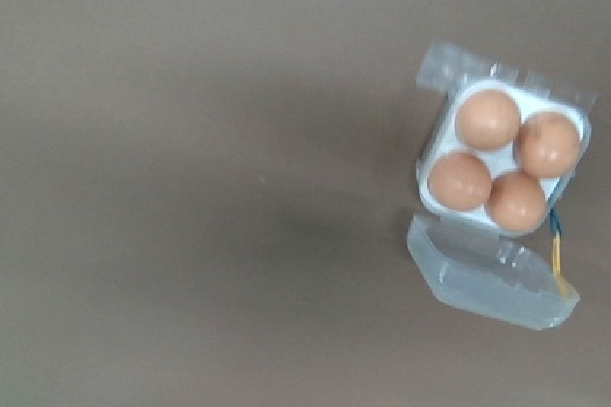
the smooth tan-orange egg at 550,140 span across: 0.040 meters
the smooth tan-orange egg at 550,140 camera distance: 0.376 meters
